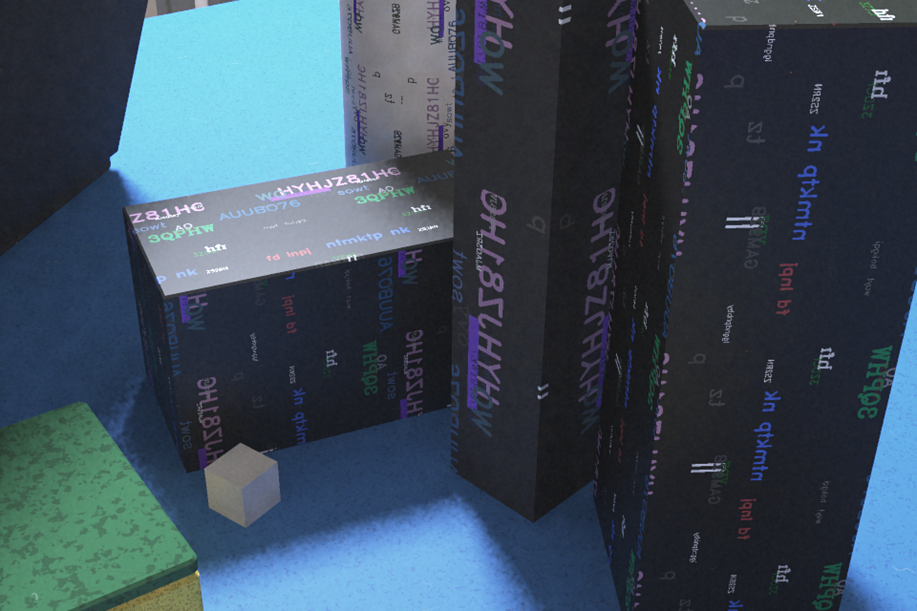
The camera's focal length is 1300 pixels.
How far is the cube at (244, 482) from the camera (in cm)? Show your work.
True size ≈ 2.8 cm
Endpoints: (211, 508), (273, 460)
Size in the image = √((273 − 211)² + (508 − 460)²) = 78 px
Depth = focal length × true size / size in the image = 1300 × 2.8 / 78 = 46.7 cm
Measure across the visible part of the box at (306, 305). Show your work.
True size ≈ 9.9 cm
Endpoints: (284, 179), (330, 436)
Size in the image = √((330 − 284)² + (436 − 179)²) = 261 px
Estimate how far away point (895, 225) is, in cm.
32.2
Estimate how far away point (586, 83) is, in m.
0.367
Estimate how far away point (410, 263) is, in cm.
45.7
